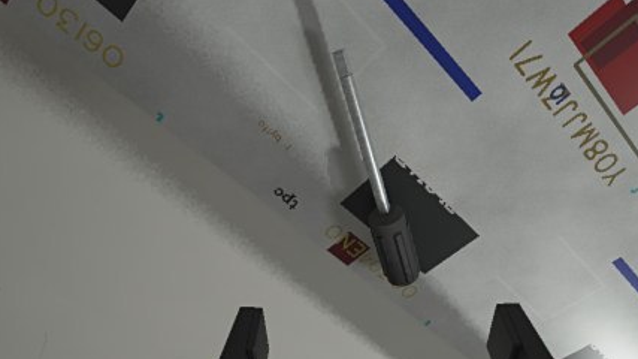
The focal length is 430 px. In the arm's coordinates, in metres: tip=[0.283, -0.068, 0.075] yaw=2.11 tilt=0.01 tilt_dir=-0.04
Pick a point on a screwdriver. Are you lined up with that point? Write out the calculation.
Screwdriver: at (386, 216)
Spot straight below the gripper: (364, 180)
Offset right in the picture: about 0.009 m
Offset up in the picture: about -0.011 m
Picture right, in the arm's axes = (cos(yaw), sin(yaw)) = (cos(2.11), sin(2.11)) = (-0.513, 0.858)
Picture up, in the arm's axes = (-sin(yaw), cos(yaw)) = (-0.858, -0.513)
Move = offset right * picture right + offset up * picture up = 0.009 * (-0.513, 0.858) + (-0.011) * (-0.858, -0.513) = (0.005, 0.013) m
New position = tip + move = (0.283, -0.068) + (0.005, 0.013) = (0.288, -0.055) m
Length of the move = sqrt(0.005^2 + 0.013^2) = 0.014 m
Lined up (within 0.02 m)? 0.014 < 0.02, so yes
